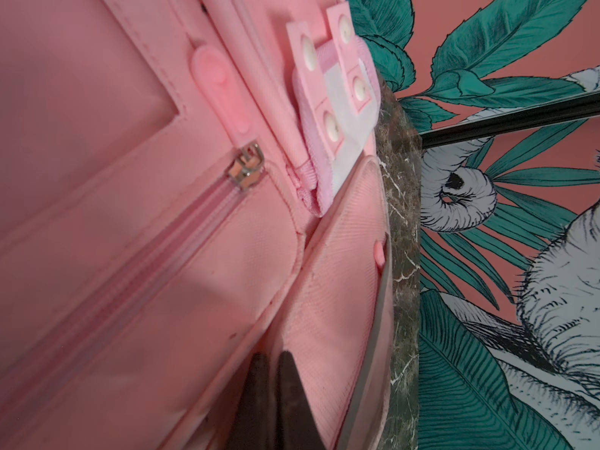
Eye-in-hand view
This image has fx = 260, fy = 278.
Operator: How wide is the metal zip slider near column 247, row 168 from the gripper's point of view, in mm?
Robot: 11 mm.
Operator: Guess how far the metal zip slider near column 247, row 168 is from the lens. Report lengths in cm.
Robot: 9.4 cm.
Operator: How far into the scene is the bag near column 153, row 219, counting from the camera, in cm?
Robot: 7.4 cm.
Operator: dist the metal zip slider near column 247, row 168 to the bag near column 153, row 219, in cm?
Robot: 3.6 cm.
